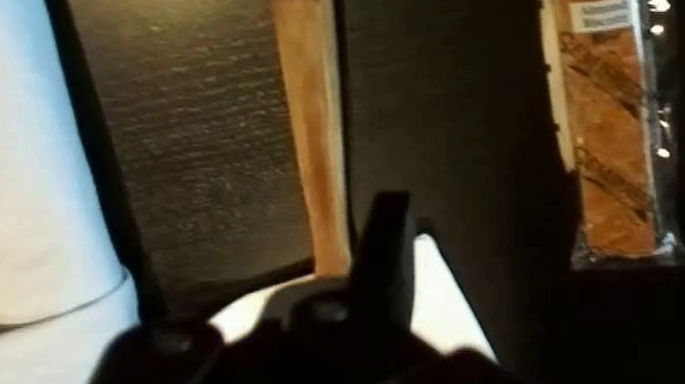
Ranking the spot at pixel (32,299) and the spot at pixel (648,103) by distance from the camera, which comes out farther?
The spot at pixel (32,299) lies farther out.
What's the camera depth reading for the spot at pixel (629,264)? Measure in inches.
Close to 12.2 inches.
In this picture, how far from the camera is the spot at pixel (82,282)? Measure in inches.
Around 12.9 inches.
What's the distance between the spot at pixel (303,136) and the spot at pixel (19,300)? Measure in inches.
I'd say 4.4 inches.
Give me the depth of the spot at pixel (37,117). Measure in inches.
Depth: 11.7 inches.
